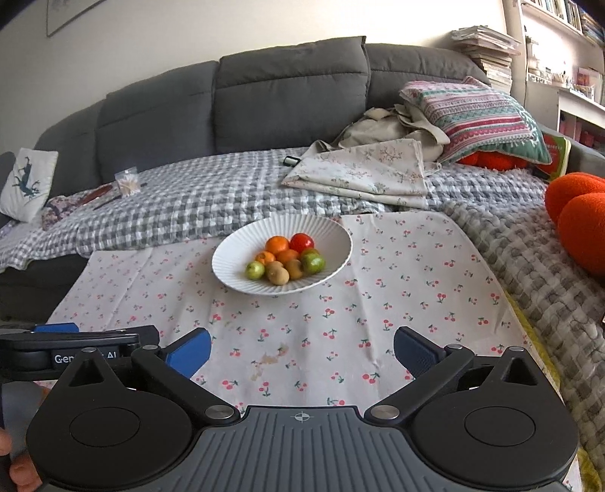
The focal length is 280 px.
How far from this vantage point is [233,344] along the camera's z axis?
340mm

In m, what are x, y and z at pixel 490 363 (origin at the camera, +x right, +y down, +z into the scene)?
(0.060, 0.033, 0.072)

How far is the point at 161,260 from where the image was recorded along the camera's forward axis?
0.522 metres

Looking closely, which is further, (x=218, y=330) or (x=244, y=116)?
(x=244, y=116)

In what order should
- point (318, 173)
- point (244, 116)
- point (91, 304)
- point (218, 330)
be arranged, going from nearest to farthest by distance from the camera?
point (218, 330) < point (91, 304) < point (318, 173) < point (244, 116)

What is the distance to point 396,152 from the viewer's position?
2.068ft

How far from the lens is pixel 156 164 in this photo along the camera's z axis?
980mm

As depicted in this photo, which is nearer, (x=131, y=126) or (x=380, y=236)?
(x=380, y=236)

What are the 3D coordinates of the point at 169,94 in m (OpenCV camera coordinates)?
(-0.553, -0.691, 0.922)

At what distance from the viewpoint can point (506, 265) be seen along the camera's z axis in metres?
0.336

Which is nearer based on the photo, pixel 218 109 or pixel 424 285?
pixel 424 285

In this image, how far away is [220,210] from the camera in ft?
1.857

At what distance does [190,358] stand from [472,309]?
0.346 m

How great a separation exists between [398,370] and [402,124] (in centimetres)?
70.1

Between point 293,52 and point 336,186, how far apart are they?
0.718 metres

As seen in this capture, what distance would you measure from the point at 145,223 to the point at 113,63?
3.938ft

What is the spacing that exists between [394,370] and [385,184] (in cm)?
41.9

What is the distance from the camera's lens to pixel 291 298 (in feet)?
1.309

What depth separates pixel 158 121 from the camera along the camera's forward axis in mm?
940

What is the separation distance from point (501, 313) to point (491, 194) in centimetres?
37.7

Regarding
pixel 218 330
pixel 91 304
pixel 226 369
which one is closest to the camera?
pixel 226 369

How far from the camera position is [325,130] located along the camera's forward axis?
0.909m

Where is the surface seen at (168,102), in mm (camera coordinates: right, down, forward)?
(-552, -649, 927)
